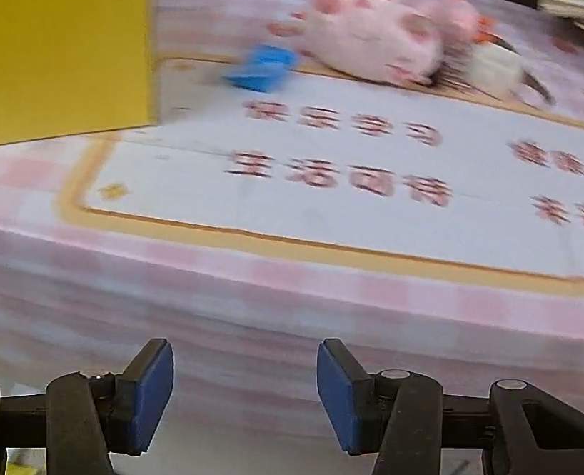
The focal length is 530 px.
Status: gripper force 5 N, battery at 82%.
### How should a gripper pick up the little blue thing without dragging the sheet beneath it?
Close the fingers gently on its sides and lift it straight up.

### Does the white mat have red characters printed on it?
Yes, rows of red characters are printed across it.

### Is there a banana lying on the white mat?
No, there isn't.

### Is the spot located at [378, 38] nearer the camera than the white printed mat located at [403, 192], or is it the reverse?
the white printed mat

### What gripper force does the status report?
The reported gripper force is 5 N.

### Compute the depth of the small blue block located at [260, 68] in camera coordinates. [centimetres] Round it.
38 centimeters

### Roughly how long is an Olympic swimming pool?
50 metres

